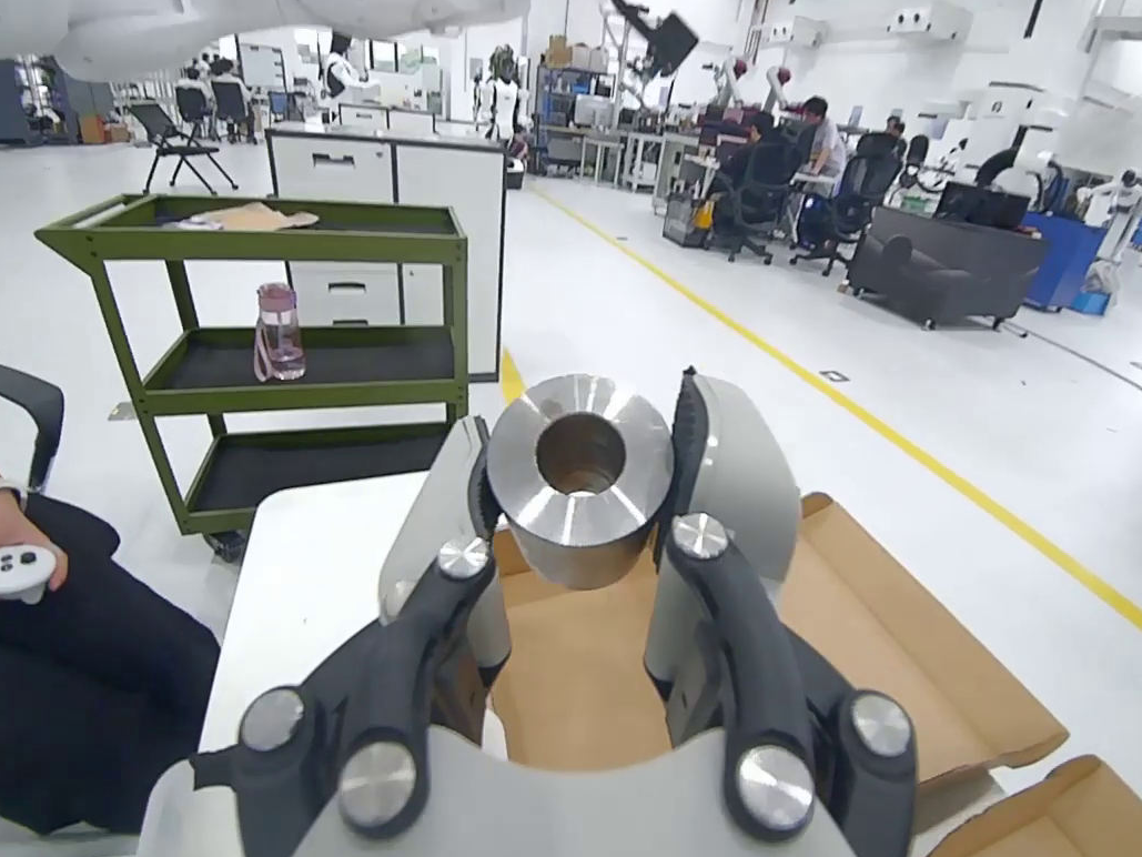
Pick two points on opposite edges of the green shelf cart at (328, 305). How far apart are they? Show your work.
Actual size ≈ 70.6 cm
Edge pixels: (130, 394), (465, 245)
Size in pixels = sqrt((465 - 130)^2 + (394 - 245)^2) = 367 px
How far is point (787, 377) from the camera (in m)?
2.223
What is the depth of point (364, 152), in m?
1.554
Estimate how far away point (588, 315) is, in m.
2.607
